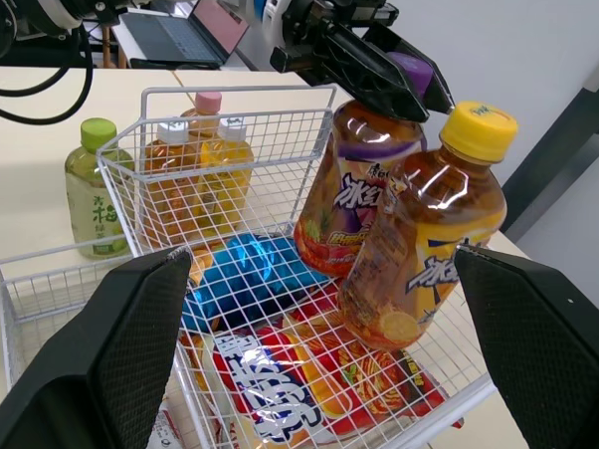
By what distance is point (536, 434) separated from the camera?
0.234 ft

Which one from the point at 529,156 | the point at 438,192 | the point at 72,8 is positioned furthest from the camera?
the point at 529,156

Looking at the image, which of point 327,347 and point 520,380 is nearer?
point 520,380

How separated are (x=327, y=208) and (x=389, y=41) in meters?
0.112

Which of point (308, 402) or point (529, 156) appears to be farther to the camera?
point (529, 156)

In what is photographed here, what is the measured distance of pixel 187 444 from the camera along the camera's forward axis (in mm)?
288

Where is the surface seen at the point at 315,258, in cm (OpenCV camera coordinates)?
(1.2, 2.5, 28.6)

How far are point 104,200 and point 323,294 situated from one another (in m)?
0.223

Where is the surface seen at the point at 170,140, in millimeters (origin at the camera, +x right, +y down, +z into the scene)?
(-124, -80, 371)

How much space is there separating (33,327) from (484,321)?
388mm

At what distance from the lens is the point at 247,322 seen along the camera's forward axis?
1.051ft

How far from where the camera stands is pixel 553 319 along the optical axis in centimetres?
6.7

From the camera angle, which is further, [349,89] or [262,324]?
[262,324]

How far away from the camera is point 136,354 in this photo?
0.068 m

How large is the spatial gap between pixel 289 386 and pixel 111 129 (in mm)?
265

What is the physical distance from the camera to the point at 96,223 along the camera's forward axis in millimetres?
379

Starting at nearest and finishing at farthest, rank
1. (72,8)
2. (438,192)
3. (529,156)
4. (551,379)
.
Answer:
(551,379)
(438,192)
(72,8)
(529,156)

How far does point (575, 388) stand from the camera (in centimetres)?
6.2

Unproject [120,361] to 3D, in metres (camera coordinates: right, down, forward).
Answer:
(-0.029, 0.022, 0.062)

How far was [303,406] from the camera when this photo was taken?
0.925 feet

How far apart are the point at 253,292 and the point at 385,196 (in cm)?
16.6

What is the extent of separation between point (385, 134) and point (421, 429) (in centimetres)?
15.6

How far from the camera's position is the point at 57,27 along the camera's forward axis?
26.8cm
